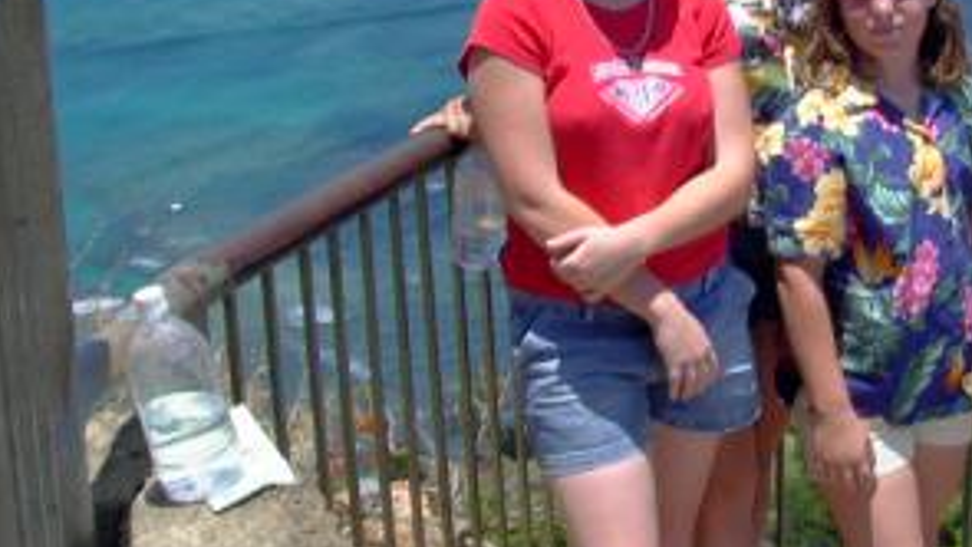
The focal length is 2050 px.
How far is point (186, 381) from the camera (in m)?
3.355
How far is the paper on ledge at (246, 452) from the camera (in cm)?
343.8
